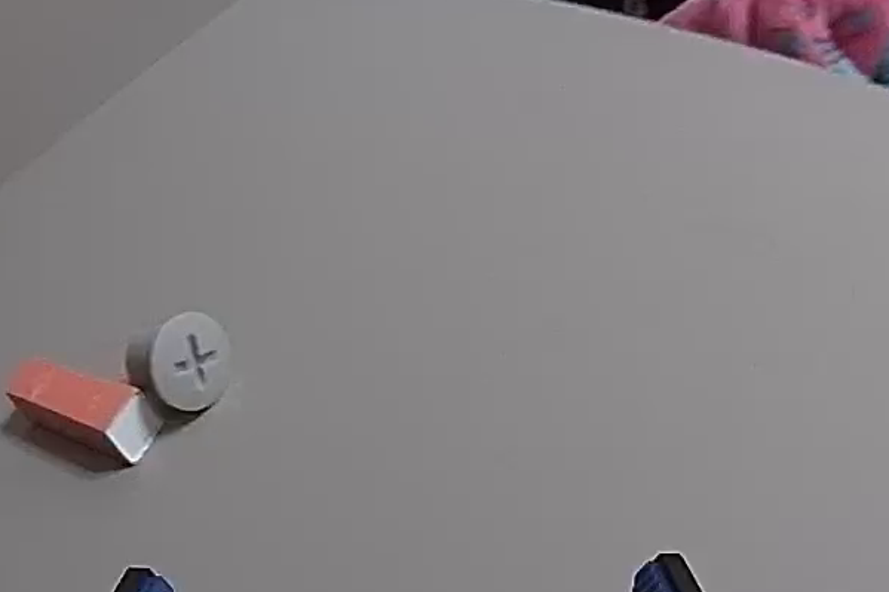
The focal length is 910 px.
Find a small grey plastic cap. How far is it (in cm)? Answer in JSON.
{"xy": [180, 362], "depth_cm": 29.2}
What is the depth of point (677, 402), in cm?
24.0
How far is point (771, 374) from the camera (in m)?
0.23
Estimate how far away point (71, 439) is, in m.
0.32
